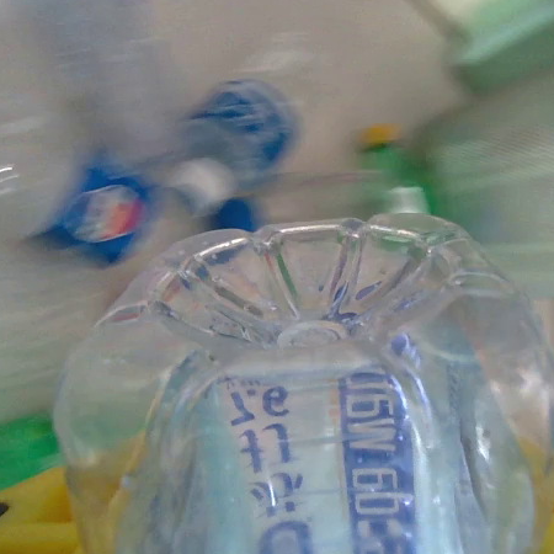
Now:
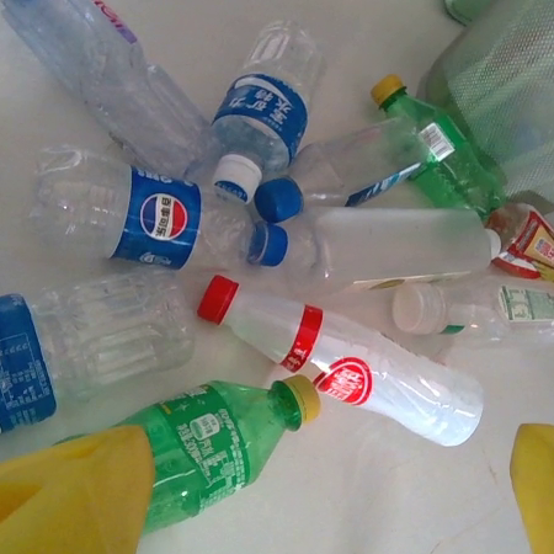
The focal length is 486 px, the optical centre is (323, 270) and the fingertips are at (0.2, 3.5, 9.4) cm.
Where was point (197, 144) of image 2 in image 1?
[175, 137]
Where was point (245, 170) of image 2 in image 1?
[214, 178]
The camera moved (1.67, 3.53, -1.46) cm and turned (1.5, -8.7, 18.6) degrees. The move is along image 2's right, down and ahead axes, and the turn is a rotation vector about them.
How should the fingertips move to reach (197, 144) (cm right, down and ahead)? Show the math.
Same point in image 1: (175, 137)
Lens distortion: small
Without the rotation = (175, 137) rotated by (-1.5, 8.7, -18.6) degrees = (221, 195)
Shift in y = 195 − 144 = 51 px
Pixels from centre = 195 − 270 = -75 px
Depth = (focal length × move down − pixels from centre × move ahead) ÷ shift = (486 × 3.53 − (-75) × (-1.46)) ÷ 51 = (1715.58 − 109.5) ÷ 51 = 1606.08 ÷ 51 = 31.5 cm
Right of the camera = (x − centre x) × depth ÷ focal length = (197 − 323) × 31.5 ÷ 486 = -8.2 cm
Down from the camera = (y − centre y) × depth ÷ focal length = (144 − 270) × 31.5 ÷ 486 = -8.2 cm
From the fingertips = (right, down, depth) − fingertips = (-8.2, -8.2, 31.5) − (0.2, 3.5, 9.4) = (-8.4, -11.7, 22.1) cm
Between the fingers? no
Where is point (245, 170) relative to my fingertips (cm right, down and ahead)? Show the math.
Same point in image 1: (214, 178)
Lens distortion: small
Without the rotation = (214, 178) rotated by (-1.5, 8.7, -18.6) degrees = (268, 220)
Shift in y = 220 − 170 = 50 px
Pixels from centre = 220 − 270 = -50 px
Depth = (focal length × move down − pixels from centre × move ahead) ÷ shift = (486 × 3.53 − (-50) × (-1.46)) ÷ 50 = (1715.58 − 73) ÷ 50 = 1642.58 ÷ 50 = 32.9 cm
Right of the camera = (x − centre x) × depth ÷ focal length = (245 − 323) × 32.9 ÷ 486 = -5.3 cm
Down from the camera = (y − centre y) × depth ÷ focal length = (170 − 270) × 32.9 ÷ 486 = -6.8 cm
From the fingertips = (right, down, depth) − fingertips = (-5.3, -6.8, 32.9) − (0.2, 3.5, 9.4) = (-5.5, -10.3, 23.5) cm
Between the fingers? no
